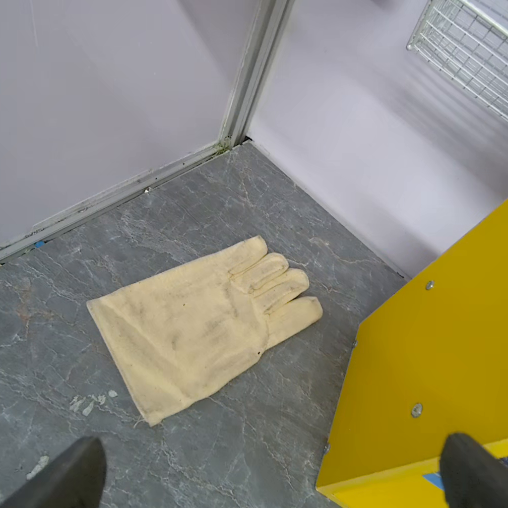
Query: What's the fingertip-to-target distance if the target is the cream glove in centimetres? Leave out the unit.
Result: 28.0
